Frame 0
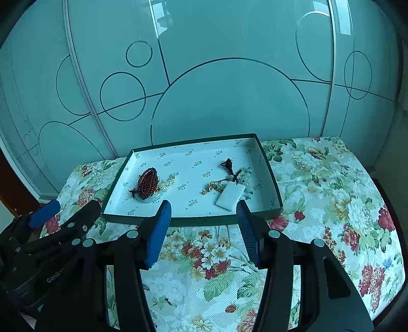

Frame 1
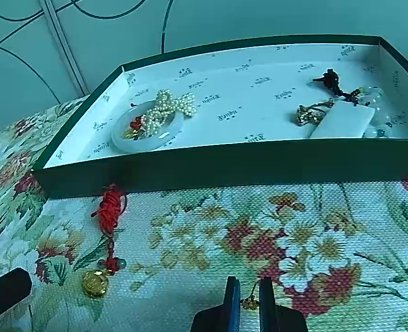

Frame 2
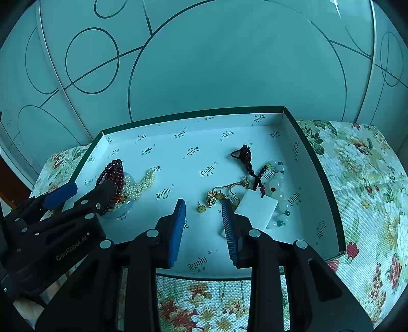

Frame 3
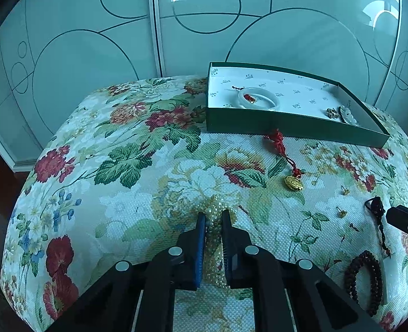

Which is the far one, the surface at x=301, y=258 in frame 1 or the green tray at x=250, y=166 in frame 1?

the green tray at x=250, y=166 in frame 1

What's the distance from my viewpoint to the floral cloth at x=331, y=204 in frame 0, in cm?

approximately 22.3 cm

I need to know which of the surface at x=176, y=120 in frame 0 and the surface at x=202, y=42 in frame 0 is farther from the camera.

the surface at x=176, y=120 in frame 0

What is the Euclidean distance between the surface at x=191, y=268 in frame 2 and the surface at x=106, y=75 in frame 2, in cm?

approximately 34.0 cm

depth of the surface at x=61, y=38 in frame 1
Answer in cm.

approximately 41.0 cm

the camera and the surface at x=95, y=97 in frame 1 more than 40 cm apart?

no

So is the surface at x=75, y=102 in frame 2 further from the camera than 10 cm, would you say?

yes

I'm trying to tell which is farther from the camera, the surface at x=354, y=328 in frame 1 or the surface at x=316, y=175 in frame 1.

the surface at x=316, y=175 in frame 1

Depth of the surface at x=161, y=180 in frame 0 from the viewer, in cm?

approximately 33.4 cm

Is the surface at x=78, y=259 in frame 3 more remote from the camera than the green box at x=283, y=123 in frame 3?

no

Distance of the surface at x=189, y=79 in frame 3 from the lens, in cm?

approximately 34.2 cm

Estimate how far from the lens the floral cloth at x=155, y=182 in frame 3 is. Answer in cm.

approximately 16.8 cm

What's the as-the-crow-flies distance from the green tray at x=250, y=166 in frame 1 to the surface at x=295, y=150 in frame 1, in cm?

approximately 3.1 cm

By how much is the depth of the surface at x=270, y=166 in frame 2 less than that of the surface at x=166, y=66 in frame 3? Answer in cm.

20.5 cm

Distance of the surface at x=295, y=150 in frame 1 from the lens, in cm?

approximately 16.2 cm

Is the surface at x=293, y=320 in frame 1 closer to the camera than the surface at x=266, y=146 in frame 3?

yes

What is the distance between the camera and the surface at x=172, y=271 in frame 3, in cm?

approximately 6.3 cm

